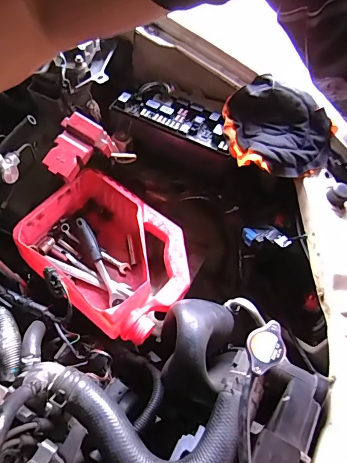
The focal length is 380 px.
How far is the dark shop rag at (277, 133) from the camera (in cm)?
61.2
